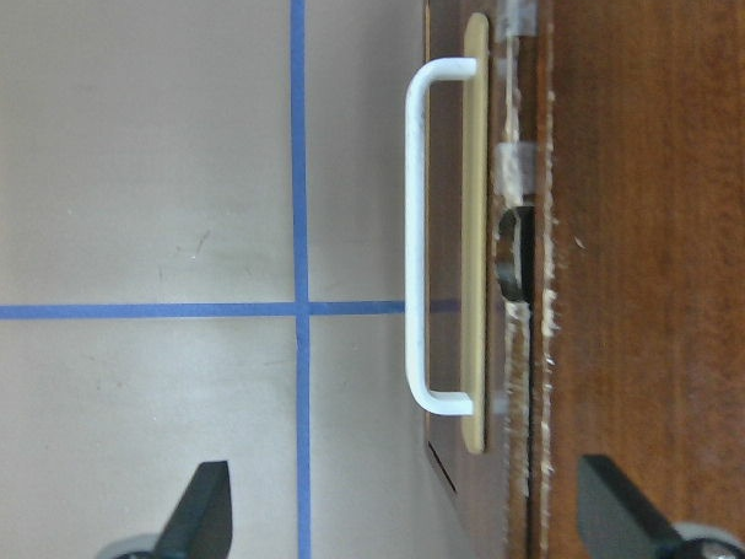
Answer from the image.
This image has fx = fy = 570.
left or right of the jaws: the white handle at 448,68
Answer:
It's right for the white handle at 448,68.
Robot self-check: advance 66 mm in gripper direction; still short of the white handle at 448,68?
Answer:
yes
